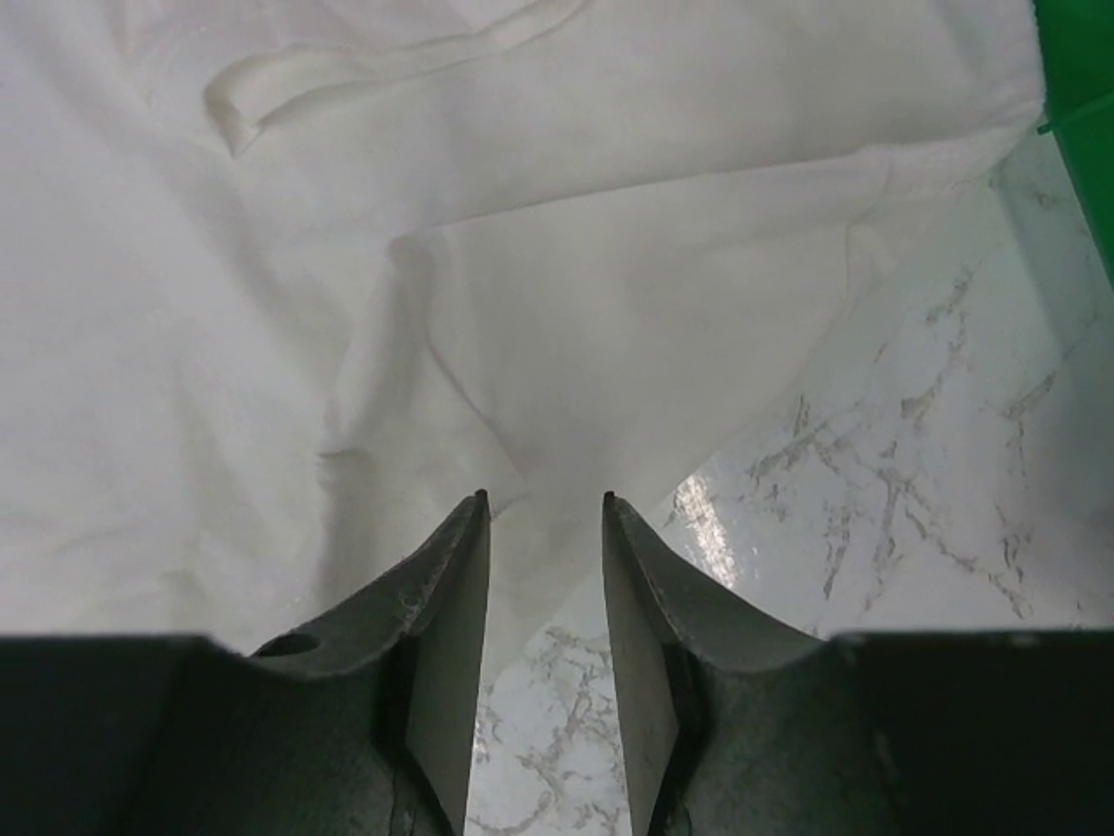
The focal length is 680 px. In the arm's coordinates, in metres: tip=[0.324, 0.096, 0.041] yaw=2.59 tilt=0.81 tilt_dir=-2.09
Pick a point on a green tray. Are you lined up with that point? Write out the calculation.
Green tray: at (1073, 91)
Spot straight below the gripper: (549, 493)
Offset right in the image ≈ 0.123 m
Offset up in the image ≈ 0.096 m
Image right, in the arm's axes = (cos(yaw), sin(yaw)) = (cos(2.59), sin(2.59)) = (-0.852, 0.524)
Image up, in the arm's axes = (-sin(yaw), cos(yaw)) = (-0.524, -0.852)
Move = offset right × image right + offset up × image up = 0.123 × (-0.852, 0.524) + 0.096 × (-0.524, -0.852) = (-0.155, -0.017) m
Target = tip + move = (0.324, 0.096) + (-0.155, -0.017) = (0.169, 0.079) m
Length of the move = √((-0.155)² + (-0.017)²) = 0.156 m
Lined up (within 0.02 m)? 0.156 ≥ 0.02, so no
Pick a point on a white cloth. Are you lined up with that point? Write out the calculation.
White cloth: at (354, 262)
Spot straight below the gripper: (549, 493)
Offset right in the image ≈ -0.050 m
Offset up in the image ≈ 0.060 m
Image right, in the arm's axes = (cos(yaw), sin(yaw)) = (cos(2.59), sin(2.59)) = (-0.852, 0.524)
Image up, in the arm's axes = (-sin(yaw), cos(yaw)) = (-0.524, -0.852)
Move = offset right × image right + offset up × image up = -0.050 × (-0.852, 0.524) + 0.060 × (-0.524, -0.852) = (0.011, -0.077) m
Target = tip + move = (0.324, 0.096) + (0.011, -0.077) = (0.335, 0.019) m
Length of the move = √(0.011² + (-0.077)²) = 0.078 m
Lined up (within 0.02 m)? 0.078 ≥ 0.02, so no
